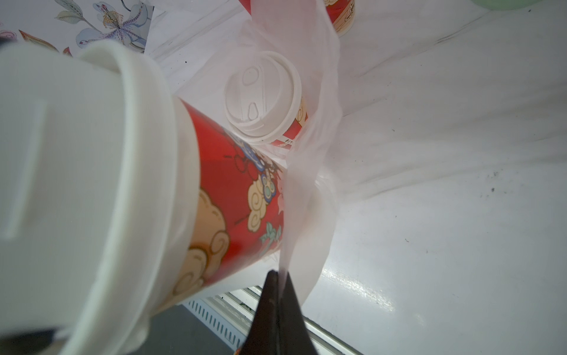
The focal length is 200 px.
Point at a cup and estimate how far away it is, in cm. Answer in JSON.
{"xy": [264, 105], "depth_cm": 18.3}
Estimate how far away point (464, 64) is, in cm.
26.5
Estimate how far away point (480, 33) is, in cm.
26.0
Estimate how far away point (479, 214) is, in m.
0.25
